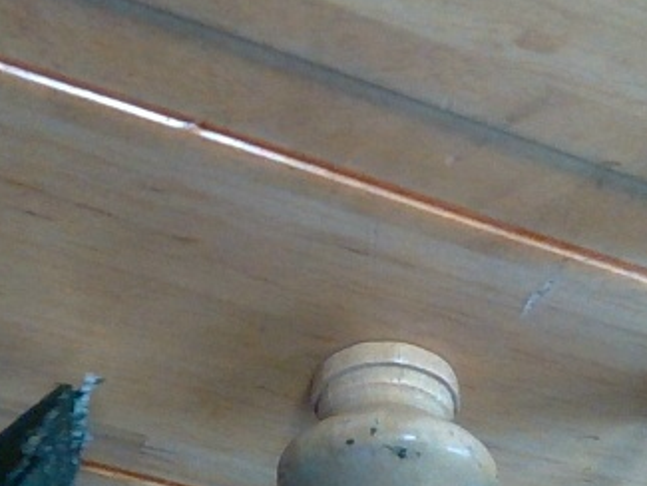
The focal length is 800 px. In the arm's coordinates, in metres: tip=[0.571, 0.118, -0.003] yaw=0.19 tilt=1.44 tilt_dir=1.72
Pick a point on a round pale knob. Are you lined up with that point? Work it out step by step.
Round pale knob: at (387, 479)
Spot straight below the gripper: (360, 405)
Gap right in the picture ≈ 0.000 m
Gap up in the picture ≈ -0.014 m
Picture right, in the arm's axes = (cos(yaw), sin(yaw)) = (cos(0.19), sin(0.19)) = (0.982, 0.189)
Picture up, in the arm's axes = (-sin(yaw), cos(yaw)) = (-0.189, 0.982)
Move = gap right × picture right + gap up × picture up = 0.000 × (0.982, 0.189) + (-0.014) × (-0.189, 0.982) = (0.003, -0.014) m
Goal = tip + move = (0.571, 0.118) + (0.003, -0.014) = (0.574, 0.104) m
Length of the move = √(0.003² + (-0.014)²) = 0.014 m
Lined up (within 0.02 m)? 0.014 < 0.02, so yes
